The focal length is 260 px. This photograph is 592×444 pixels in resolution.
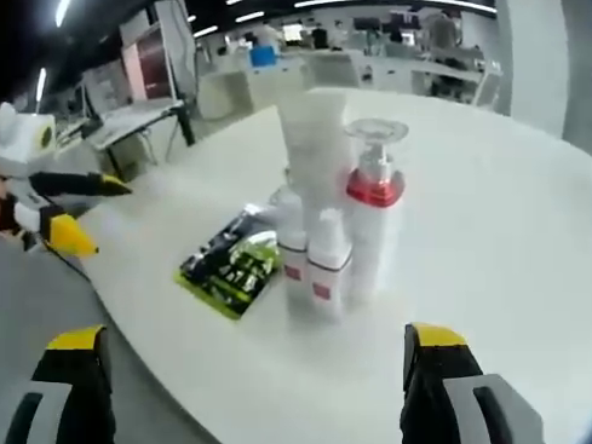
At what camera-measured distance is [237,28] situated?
11.987 feet

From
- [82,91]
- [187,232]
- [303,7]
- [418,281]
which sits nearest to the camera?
[418,281]

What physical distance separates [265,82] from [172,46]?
2.38 metres

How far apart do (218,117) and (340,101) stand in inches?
143.36

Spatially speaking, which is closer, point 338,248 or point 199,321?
point 338,248

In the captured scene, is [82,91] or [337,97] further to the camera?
[82,91]

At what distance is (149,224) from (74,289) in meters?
0.18

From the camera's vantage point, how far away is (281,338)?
0.730ft

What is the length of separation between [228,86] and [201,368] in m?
3.58

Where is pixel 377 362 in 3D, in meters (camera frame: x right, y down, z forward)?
(0.075, 0.121, 0.193)

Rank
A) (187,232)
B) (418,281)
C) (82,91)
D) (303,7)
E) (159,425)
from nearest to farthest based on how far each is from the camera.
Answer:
(159,425), (418,281), (187,232), (82,91), (303,7)

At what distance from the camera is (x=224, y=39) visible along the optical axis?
375.2 cm

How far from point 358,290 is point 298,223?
94mm

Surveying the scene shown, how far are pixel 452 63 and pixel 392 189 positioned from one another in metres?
3.40

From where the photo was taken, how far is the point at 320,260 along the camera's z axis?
0.18m

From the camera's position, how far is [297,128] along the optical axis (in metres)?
0.18

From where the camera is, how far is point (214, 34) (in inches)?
144.60

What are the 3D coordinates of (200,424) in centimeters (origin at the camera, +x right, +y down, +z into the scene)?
(-7.1, 17.2, 15.4)

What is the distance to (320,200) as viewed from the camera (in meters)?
0.18

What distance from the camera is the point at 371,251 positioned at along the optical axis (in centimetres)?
18.9

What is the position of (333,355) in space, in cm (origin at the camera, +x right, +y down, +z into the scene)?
(3.7, 11.7, 20.4)

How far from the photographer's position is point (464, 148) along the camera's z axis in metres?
0.49

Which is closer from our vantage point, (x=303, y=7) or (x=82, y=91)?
(x=82, y=91)
